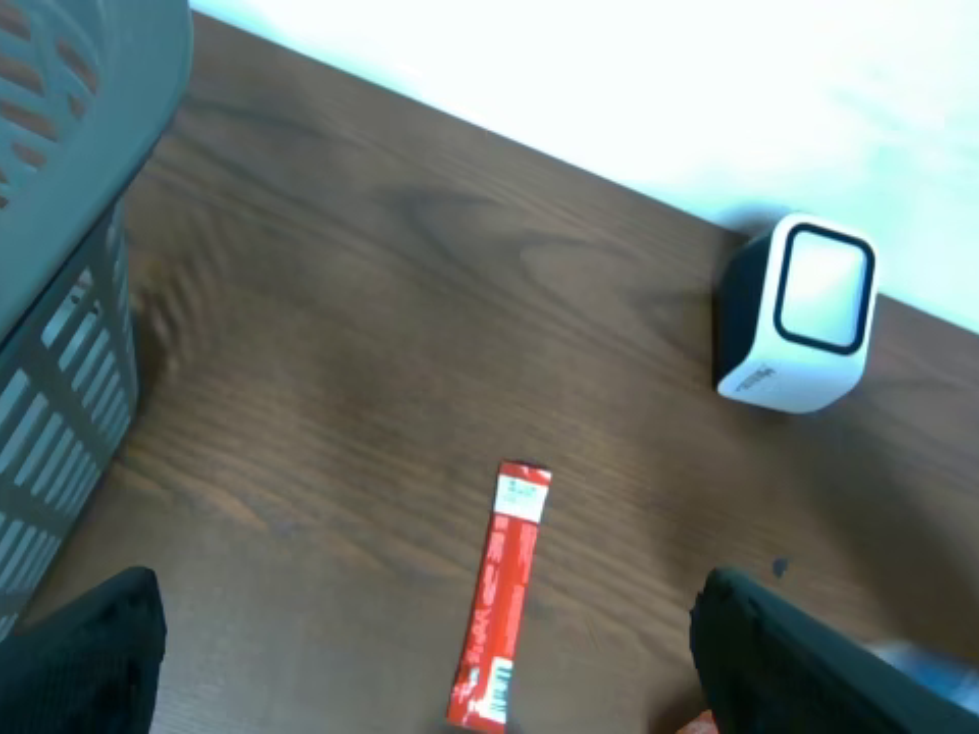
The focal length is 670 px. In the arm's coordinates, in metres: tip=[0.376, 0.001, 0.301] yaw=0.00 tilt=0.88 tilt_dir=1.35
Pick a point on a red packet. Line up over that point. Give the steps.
Red packet: at (478, 696)
Spot straight below the gripper: (284, 633)
Offset right in the picture ≈ 0.112 m
Offset up in the picture ≈ -0.032 m
Picture right, in the arm's axes = (cos(yaw), sin(yaw)) = (cos(0.00), sin(0.00)) = (1.000, 0.000)
Picture up, in the arm's axes = (-sin(yaw), cos(yaw)) = (0.000, 1.000)
Move = offset right · picture right + offset up · picture up = 0.112 · (1.000, 0.000) + (-0.032) · (0.000, 1.000) = (0.112, -0.032) m
Target = tip + move = (0.376, 0.001) + (0.112, -0.032) = (0.488, -0.031) m
Distance to move = √(0.112² + (-0.032)²) = 0.116 m
Lined up before the move (within 0.02 m)? 0.116 ≥ 0.02, so no
